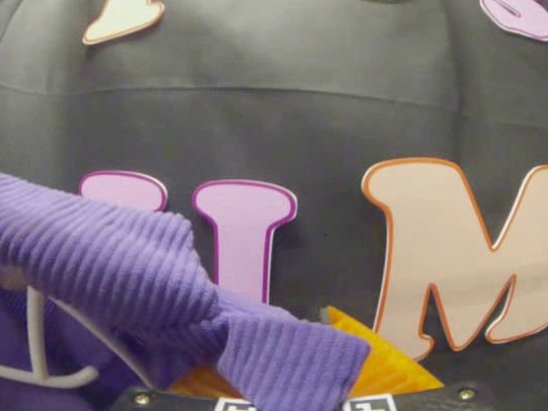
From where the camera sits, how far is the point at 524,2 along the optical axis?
375 mm

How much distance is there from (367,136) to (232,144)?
16.5 cm

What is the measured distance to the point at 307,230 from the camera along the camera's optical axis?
1.247 ft

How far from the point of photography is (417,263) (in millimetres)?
343

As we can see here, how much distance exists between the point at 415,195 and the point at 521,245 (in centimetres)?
19.0

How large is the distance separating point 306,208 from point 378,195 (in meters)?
0.087

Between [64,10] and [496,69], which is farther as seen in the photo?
[64,10]

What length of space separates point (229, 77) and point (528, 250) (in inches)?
19.30

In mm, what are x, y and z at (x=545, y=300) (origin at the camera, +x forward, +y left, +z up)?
(347, -406, -181)

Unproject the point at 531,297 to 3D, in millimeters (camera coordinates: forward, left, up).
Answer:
(349, -370, -167)

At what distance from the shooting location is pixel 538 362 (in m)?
0.350

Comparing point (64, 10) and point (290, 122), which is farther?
point (64, 10)

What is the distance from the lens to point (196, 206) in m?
0.391

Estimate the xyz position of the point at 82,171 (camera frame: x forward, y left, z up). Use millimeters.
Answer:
(414, 281, 49)

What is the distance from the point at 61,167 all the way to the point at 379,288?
487 mm

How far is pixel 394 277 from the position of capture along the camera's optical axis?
0.347m

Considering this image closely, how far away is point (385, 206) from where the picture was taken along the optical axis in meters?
0.336

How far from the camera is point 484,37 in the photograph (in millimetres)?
380

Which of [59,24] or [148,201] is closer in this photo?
[148,201]

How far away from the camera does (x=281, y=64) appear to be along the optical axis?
0.388 meters

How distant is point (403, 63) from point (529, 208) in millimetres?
285
